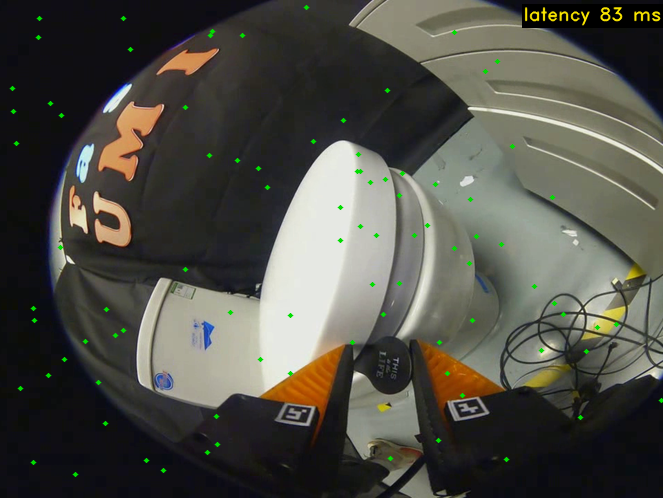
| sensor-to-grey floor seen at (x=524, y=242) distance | 37.7 cm |
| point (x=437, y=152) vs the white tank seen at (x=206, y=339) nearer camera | The white tank seen at (x=206, y=339) |
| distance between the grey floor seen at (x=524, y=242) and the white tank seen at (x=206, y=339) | 77.8 cm |
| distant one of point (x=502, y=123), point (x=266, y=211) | Point (x=266, y=211) |
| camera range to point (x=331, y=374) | 10.2 cm |
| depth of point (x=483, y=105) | 21.3 cm |
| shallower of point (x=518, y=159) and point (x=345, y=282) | Point (x=345, y=282) |
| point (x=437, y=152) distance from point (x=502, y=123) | 60.3 cm |
